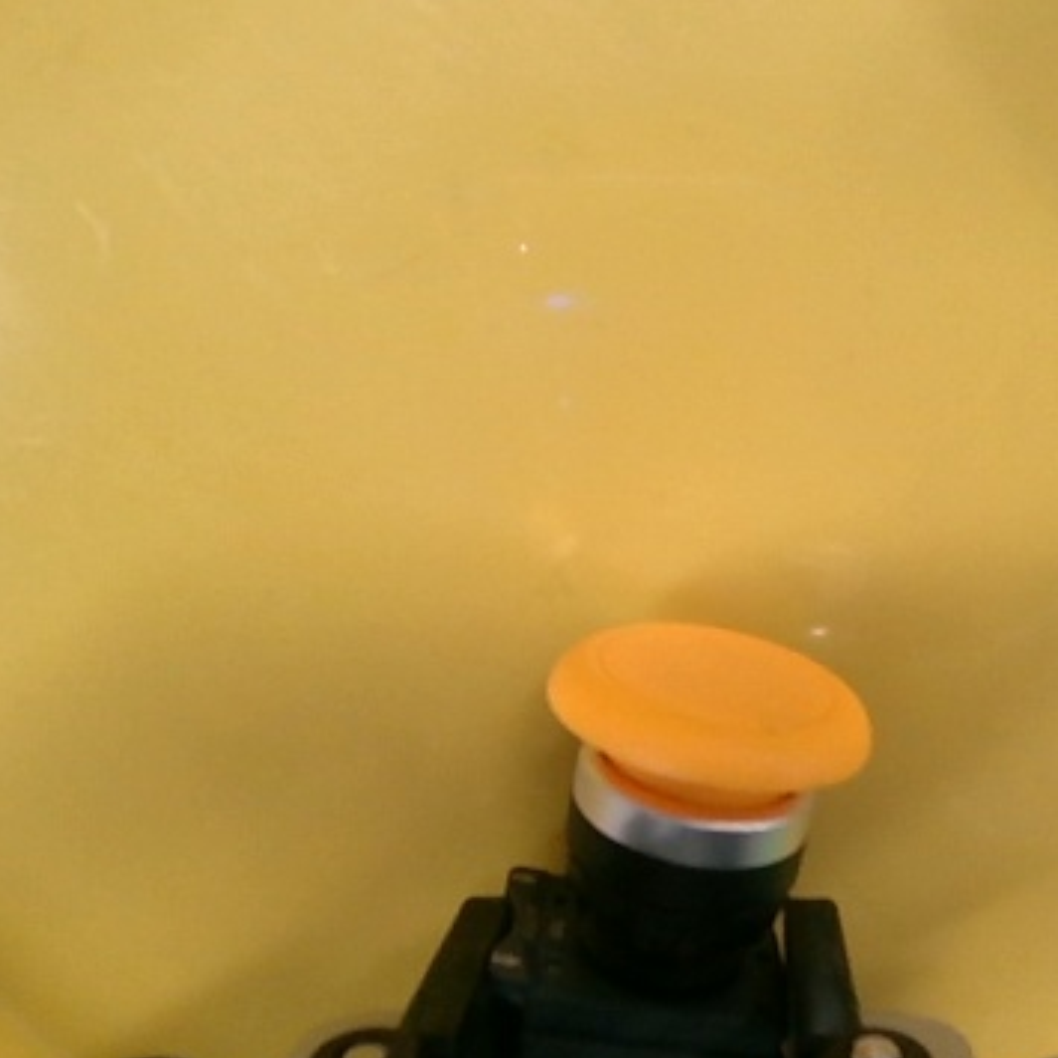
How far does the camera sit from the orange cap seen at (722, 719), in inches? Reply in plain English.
Close to 5.3 inches.
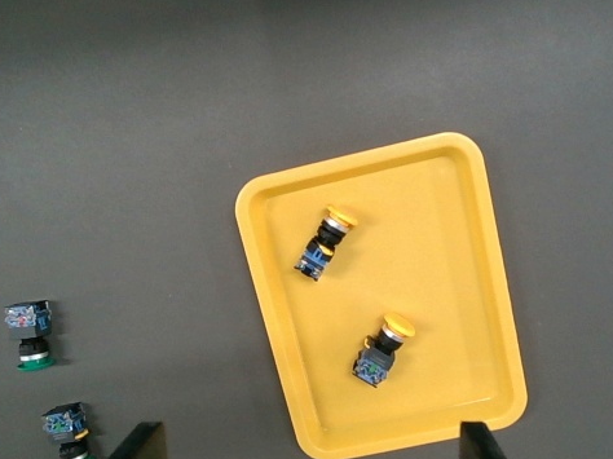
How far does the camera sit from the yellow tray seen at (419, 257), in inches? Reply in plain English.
Close to 22.0 inches.
